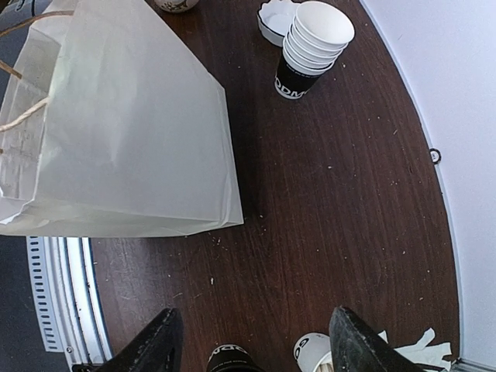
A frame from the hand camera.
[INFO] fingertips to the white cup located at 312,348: 29 centimetres
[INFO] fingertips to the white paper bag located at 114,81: 17 centimetres
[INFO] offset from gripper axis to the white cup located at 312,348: right by 8 centimetres, down by 25 centimetres
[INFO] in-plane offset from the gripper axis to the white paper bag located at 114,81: left by 10 centimetres, up by 9 centimetres
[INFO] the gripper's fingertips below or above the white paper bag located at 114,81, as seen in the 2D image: below
